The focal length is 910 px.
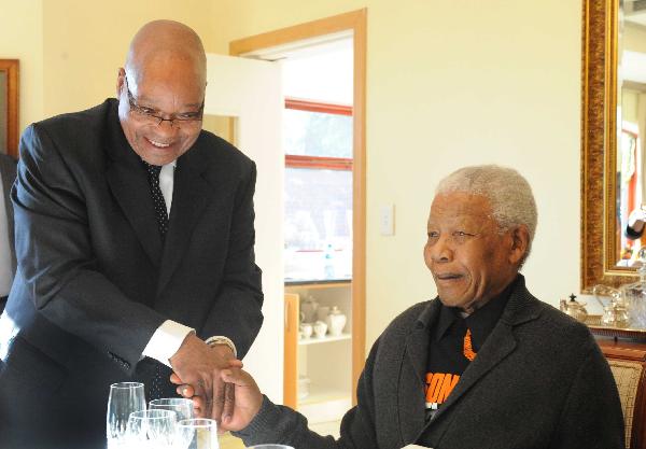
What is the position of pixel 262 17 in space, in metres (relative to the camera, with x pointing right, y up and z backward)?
(-0.29, 0.99, -4.38)

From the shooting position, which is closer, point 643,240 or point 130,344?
point 130,344

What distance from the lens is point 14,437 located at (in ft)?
6.31

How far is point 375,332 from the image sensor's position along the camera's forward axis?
3.81 meters

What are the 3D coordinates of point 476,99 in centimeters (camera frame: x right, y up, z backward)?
(57, 47, -340)

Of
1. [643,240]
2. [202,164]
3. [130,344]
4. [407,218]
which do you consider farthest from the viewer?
[407,218]

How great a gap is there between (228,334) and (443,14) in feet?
6.49

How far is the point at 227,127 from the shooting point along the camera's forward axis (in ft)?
14.9

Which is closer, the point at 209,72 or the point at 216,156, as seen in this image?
the point at 216,156

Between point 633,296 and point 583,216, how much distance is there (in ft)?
1.43

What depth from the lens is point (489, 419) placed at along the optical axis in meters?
1.72

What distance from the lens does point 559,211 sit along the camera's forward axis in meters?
3.11

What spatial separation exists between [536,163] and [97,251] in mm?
1788

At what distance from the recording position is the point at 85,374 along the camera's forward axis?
1.93 meters

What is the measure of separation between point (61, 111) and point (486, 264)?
2.87m

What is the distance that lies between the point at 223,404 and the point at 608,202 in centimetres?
173

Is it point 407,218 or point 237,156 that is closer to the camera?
point 237,156

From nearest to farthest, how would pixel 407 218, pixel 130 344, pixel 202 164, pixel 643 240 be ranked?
pixel 130 344
pixel 202 164
pixel 643 240
pixel 407 218

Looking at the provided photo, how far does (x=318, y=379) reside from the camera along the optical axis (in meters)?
6.50

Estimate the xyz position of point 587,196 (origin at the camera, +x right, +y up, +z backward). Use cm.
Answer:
(87, 9, -301)

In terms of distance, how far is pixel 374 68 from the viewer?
3.80m

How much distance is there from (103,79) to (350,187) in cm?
311

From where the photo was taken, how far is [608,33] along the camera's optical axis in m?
2.96
